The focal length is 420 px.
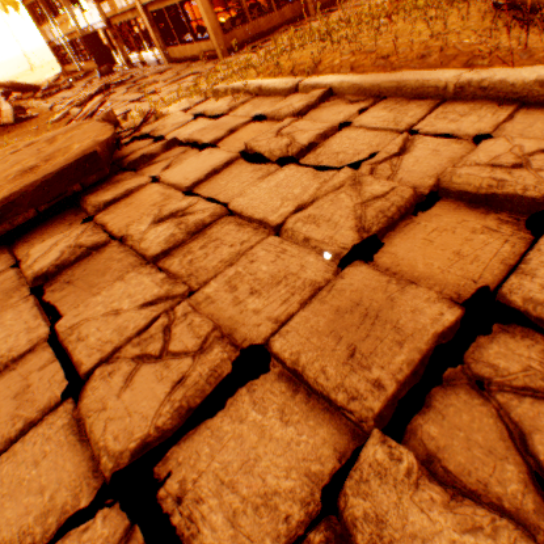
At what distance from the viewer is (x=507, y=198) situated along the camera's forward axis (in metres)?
2.47

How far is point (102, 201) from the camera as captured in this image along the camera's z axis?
4.89 metres

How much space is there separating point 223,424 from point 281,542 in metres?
0.62

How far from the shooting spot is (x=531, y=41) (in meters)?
4.60

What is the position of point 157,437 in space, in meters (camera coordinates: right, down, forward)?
(-0.54, 0.79, 2.21)

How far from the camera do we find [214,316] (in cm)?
275

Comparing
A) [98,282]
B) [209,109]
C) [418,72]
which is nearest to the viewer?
[98,282]

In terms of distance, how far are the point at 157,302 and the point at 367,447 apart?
1.94 m

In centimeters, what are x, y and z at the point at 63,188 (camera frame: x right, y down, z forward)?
(-246, -102, 515)

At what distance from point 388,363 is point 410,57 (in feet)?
15.9

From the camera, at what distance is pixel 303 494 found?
1.76m

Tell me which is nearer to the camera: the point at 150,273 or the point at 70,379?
the point at 70,379

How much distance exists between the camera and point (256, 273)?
9.62 feet

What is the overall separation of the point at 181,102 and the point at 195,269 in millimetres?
5992

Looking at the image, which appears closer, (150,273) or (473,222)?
(473,222)

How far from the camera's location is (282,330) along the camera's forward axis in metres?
2.40

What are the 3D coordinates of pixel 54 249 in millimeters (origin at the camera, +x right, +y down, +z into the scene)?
(-2117, -243, 4324)

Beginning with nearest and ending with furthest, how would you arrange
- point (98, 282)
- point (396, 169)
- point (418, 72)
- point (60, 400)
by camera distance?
1. point (60, 400)
2. point (396, 169)
3. point (98, 282)
4. point (418, 72)

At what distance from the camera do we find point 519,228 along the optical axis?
2.37 m

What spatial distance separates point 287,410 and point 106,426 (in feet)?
3.13

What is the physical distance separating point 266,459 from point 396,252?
1.41m

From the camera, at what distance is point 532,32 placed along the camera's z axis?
4788 mm
